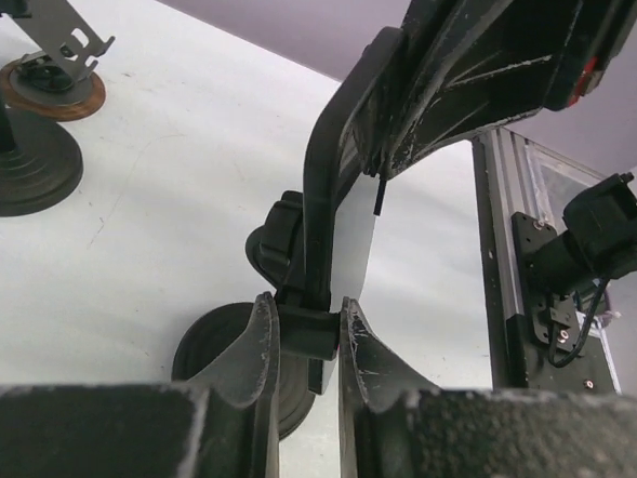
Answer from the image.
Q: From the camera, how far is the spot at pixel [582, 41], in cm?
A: About 15.4 cm from the camera.
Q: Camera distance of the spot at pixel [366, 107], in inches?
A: I'd estimate 4.9 in.
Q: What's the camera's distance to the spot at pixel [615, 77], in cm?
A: About 62.3 cm.
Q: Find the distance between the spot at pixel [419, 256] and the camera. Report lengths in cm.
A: That's 47.5 cm.
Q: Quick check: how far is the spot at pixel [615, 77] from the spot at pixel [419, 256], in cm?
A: Somewhere around 44.2 cm.
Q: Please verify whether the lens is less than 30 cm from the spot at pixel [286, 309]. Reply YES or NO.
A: YES
